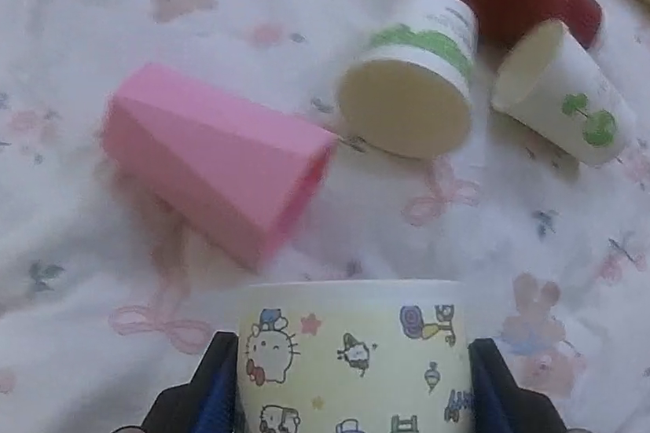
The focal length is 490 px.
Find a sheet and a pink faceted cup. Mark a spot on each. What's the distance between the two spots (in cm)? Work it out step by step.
Sheet: at (36, 35), depth ≈ 23.4 cm
Pink faceted cup: at (217, 161), depth ≈ 18.5 cm
Gap in the image plane ≈ 16.7 cm
Depth gap = 23.4 − 18.5 = 4.9 cm
Total distance = √(gap in the image plane² + depth gap²) = √(16.7² + 4.9²) = 17.4 cm
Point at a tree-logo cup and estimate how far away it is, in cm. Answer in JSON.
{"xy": [563, 94], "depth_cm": 25.5}
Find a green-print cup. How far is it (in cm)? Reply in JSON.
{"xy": [413, 82], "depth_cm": 22.2}
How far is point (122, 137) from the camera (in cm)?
19.5
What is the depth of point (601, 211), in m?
0.30
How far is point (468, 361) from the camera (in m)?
0.10
